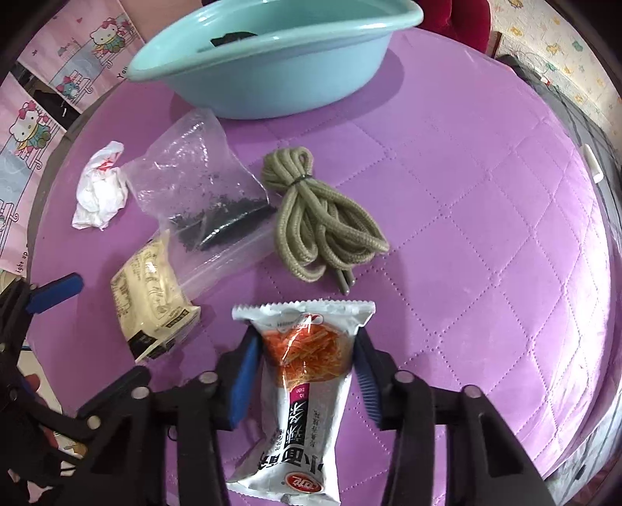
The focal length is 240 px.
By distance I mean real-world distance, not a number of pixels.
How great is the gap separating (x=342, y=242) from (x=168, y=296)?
116mm

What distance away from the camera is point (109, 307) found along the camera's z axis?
0.161 m

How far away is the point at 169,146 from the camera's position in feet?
0.468

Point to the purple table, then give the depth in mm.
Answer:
[485, 233], 131 mm

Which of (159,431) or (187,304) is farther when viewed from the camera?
(187,304)

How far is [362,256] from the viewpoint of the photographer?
0.125 metres

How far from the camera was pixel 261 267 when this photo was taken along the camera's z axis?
0.150 m

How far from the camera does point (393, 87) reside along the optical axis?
0.568ft

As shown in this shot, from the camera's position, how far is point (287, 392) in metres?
0.101

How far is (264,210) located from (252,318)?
74 millimetres

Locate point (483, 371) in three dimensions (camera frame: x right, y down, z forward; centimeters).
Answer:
(11.3, 6.5, 11.2)

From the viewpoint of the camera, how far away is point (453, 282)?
5.08 inches

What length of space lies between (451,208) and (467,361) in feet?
0.333

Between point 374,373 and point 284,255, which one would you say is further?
point 284,255

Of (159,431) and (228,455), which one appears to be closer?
(159,431)

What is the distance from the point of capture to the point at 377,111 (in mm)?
168

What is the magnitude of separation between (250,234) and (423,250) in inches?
4.39

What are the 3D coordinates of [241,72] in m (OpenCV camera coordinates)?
(-0.040, -0.121, 0.105)
